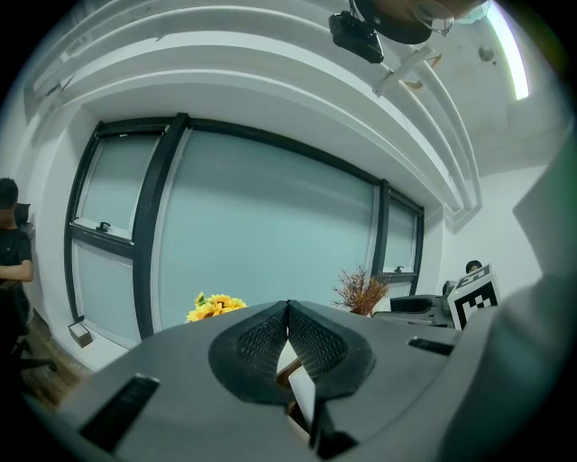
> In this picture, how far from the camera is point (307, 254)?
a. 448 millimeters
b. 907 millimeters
b. 907 millimeters
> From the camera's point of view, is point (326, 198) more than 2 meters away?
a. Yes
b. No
b. No
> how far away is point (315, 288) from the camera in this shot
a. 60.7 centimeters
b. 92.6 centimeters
b. 92.6 centimeters
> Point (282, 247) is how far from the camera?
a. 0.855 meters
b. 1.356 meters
a. 0.855 meters
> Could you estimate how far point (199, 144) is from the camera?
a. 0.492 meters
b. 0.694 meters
b. 0.694 meters
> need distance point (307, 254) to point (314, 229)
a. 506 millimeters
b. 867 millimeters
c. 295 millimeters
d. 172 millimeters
d. 172 millimeters
